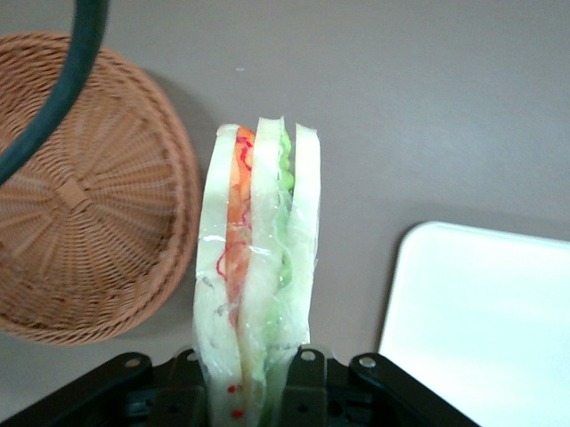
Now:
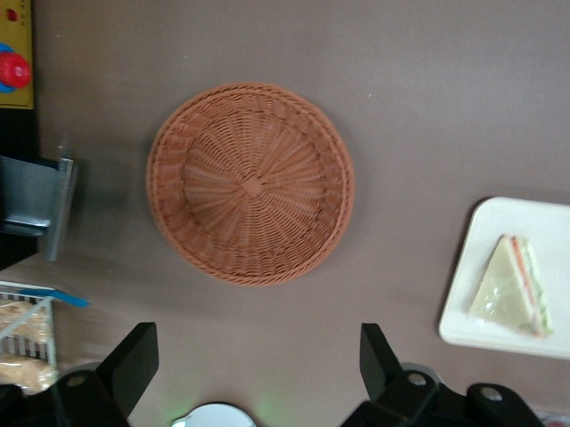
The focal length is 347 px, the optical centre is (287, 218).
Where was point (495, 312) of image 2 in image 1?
hidden
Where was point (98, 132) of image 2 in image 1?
out of view
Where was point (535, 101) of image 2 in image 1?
[476, 83]
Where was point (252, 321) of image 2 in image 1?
hidden
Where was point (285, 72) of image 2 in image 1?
[123, 36]
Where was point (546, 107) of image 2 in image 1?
[493, 91]
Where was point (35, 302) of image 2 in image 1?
out of view
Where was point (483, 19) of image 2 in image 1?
out of view
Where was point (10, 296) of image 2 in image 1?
out of view
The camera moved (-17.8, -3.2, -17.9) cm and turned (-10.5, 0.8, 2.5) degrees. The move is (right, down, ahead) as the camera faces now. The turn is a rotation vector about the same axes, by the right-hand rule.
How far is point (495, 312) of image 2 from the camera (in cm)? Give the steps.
Match in image 1: hidden, so can't triangulate
Estimated depth ≈ 58.3 cm
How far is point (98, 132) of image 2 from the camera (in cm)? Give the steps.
Match in image 1: out of view, so can't triangulate
Estimated depth ≈ 52.4 cm
